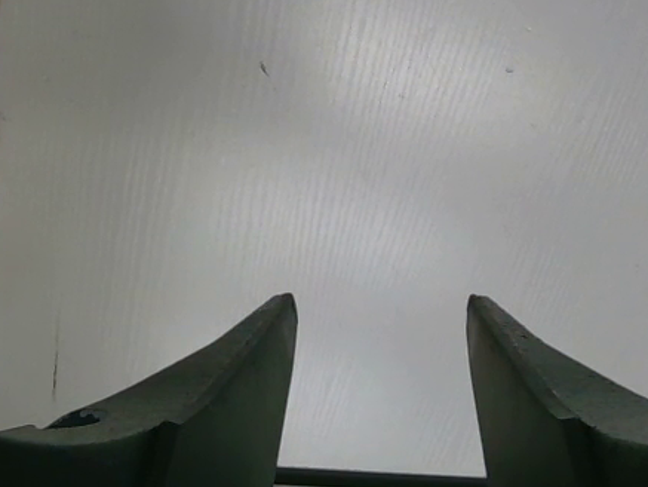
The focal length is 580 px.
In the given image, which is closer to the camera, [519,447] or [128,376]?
[519,447]

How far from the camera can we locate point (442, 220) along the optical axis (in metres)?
0.348

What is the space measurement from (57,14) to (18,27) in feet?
0.061

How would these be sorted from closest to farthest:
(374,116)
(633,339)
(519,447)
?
(519,447) < (374,116) < (633,339)

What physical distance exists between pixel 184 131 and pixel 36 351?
6.36 inches

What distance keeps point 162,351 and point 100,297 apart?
5.0 centimetres

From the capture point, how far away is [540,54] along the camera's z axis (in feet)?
1.016

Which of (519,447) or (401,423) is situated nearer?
(519,447)

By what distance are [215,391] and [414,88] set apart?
0.844 ft

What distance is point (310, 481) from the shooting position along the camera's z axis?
431 mm

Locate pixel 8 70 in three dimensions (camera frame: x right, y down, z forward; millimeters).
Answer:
(-151, -82, 286)

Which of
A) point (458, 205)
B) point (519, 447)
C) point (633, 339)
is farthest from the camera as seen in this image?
point (633, 339)

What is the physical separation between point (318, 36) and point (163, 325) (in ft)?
0.629

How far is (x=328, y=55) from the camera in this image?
0.983ft

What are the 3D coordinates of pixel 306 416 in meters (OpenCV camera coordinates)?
(-0.014, 0.120, 0.402)

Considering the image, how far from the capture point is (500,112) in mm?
322

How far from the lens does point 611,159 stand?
0.342 meters

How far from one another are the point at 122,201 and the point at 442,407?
258mm

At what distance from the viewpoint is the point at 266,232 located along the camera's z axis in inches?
13.35

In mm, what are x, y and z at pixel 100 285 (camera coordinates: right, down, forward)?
(-129, 24, 340)

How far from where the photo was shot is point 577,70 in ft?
1.036

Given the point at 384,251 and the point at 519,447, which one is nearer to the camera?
the point at 519,447

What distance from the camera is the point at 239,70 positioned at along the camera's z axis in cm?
29.9
